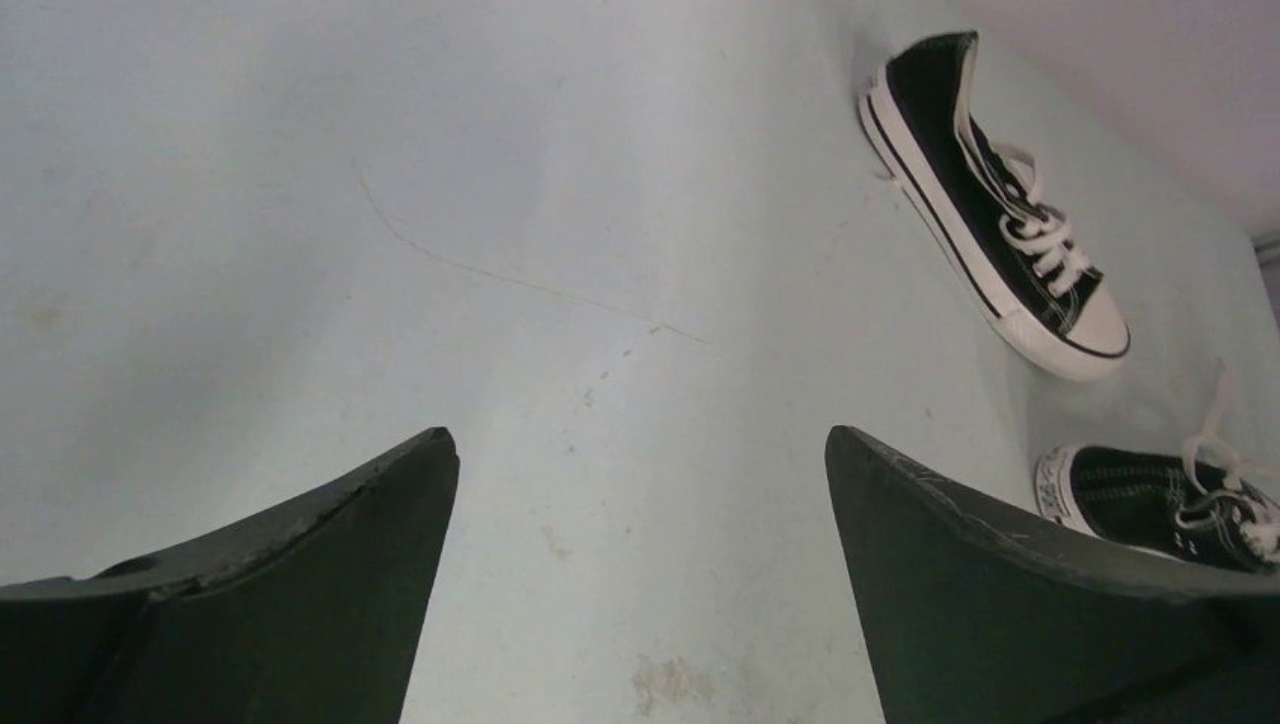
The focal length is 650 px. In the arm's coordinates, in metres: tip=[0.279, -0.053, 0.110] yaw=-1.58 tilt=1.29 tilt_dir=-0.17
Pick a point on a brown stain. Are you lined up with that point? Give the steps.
Brown stain: pixel (669, 682)
Going straight down, the gripper lands at: (500, 502)
Offset right in the picture ~ 0.071 m
Offset up in the picture ~ -0.062 m
Picture right, in the arm's axes = (cos(yaw), sin(yaw)) = (cos(-1.58), sin(-1.58)) = (-0.009, -1.000)
Picture up, in the arm's axes = (-sin(yaw), cos(yaw)) = (1.000, -0.009)
Move = offset right * picture right + offset up * picture up = 0.071 * (-0.009, -1.000) + (-0.062) * (1.000, -0.009) = (-0.063, -0.070) m
Goal = tip + move = (0.279, -0.053) + (-0.063, -0.070) = (0.216, -0.123) m
Distance to move = sqrt((-0.063)**2 + (-0.070)**2) = 0.094 m
Lined up (within 0.02 m)? 0.094 >= 0.02, so no
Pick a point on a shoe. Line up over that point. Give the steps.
Shoe: pixel (971, 181)
Going straight down, the gripper lands at: (500, 502)
Offset right in the picture ~ 0.265 m
Offset up in the picture ~ 0.207 m
Picture right, in the arm's axes = (cos(yaw), sin(yaw)) = (cos(-1.58), sin(-1.58)) = (-0.009, -1.000)
Picture up, in the arm's axes = (-sin(yaw), cos(yaw)) = (1.000, -0.009)
Move = offset right * picture right + offset up * picture up = 0.265 * (-0.009, -1.000) + 0.207 * (1.000, -0.009) = (0.205, -0.267) m
Goal = tip + move = (0.279, -0.053) + (0.205, -0.267) = (0.484, -0.320) m
Distance to move = sqrt(0.205**2 + (-0.267)**2) = 0.337 m
Lined up before moving (within 0.02 m)? 0.337 >= 0.02, so no
